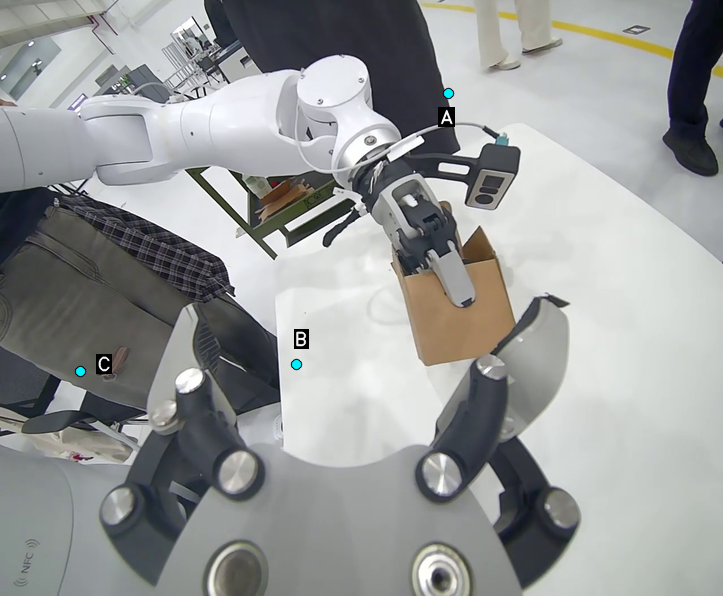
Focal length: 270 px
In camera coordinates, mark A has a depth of 173.8 cm.
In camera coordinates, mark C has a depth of 49.3 cm.
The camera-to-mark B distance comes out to 46.5 cm.
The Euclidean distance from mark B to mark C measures 43.6 cm.
